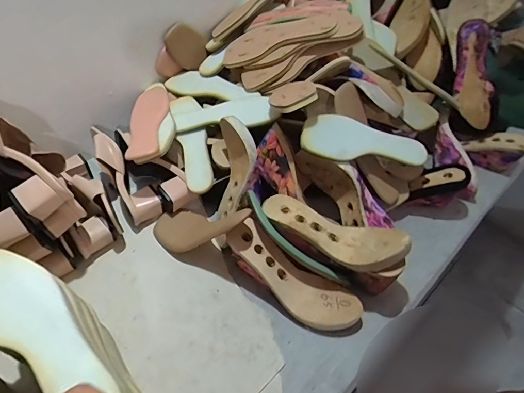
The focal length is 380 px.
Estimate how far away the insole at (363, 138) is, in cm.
67.9
